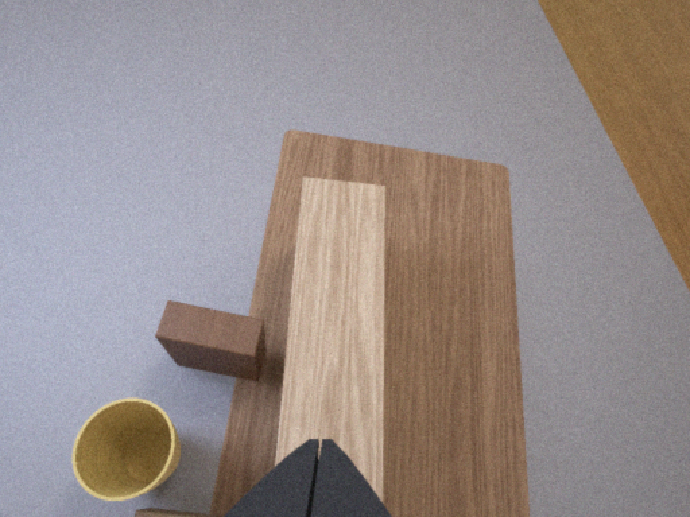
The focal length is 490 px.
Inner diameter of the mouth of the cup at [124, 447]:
0.05 meters
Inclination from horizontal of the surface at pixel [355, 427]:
0°
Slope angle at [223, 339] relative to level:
0°
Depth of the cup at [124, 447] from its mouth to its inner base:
0.07 meters
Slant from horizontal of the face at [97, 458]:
83°
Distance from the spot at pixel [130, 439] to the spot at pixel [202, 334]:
0.11 meters
